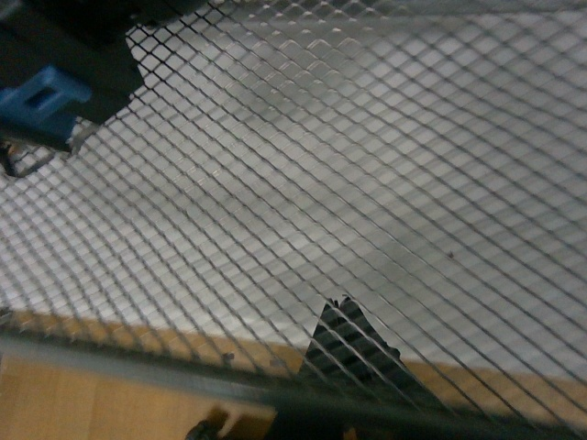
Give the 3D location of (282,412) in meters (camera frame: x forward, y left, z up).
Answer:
(0.062, 0.002, -0.032)

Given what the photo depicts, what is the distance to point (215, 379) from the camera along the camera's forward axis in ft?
0.226

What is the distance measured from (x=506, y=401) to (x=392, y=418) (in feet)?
0.323

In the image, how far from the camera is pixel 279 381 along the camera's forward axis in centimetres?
6.8

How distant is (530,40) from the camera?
5.73 inches

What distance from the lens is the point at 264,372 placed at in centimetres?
7.0

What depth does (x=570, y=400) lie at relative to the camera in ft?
0.422

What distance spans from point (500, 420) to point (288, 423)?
3.7 centimetres

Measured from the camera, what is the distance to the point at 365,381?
74 millimetres

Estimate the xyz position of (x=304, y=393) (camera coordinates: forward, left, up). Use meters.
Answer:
(0.066, -0.002, -0.031)

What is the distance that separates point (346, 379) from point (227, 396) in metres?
0.023

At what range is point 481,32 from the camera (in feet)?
0.490

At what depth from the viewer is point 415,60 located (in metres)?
0.153

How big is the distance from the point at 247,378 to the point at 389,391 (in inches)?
1.05

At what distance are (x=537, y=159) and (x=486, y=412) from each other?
0.115 metres

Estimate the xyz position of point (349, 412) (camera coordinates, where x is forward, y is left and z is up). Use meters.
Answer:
(0.062, -0.010, -0.032)

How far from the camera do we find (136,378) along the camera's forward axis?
0.233 feet
